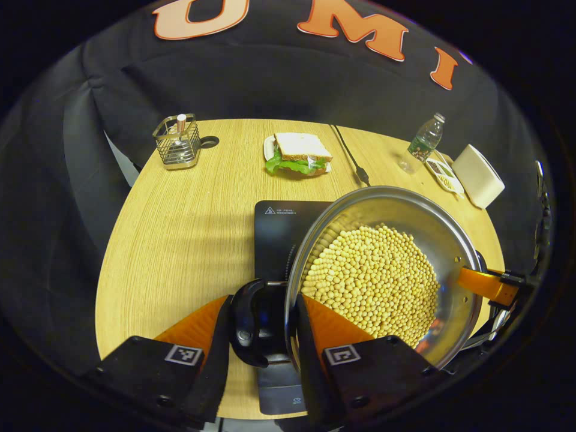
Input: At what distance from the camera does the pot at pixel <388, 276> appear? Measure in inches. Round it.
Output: 8 in
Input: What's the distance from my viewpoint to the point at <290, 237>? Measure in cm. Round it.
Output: 22 cm
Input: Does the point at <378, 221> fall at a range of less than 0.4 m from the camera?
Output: yes
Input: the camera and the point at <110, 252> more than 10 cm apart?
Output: yes
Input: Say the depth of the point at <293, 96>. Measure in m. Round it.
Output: 0.49 m
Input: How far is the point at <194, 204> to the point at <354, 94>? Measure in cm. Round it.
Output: 57 cm
